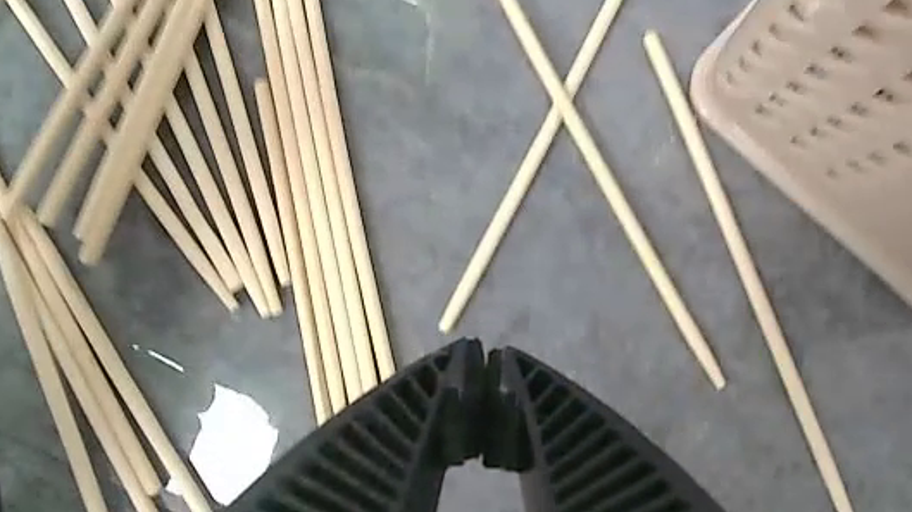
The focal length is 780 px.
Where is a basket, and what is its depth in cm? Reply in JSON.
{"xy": [907, 85], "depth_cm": 18.3}
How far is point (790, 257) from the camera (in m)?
0.291
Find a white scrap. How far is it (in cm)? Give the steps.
Position in the image: (237, 437)
Edge pixels: (196, 471), (261, 406)
Span in the image = sqrt((261 - 196)**2 + (471 - 406)**2) = 92 px
Physical span ~ 3.2 cm
Distance = focal length * physical span / span in the image = 780 * 3.2 / 92 = 27.1 cm
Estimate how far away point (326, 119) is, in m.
0.286
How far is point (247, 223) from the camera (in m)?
0.281
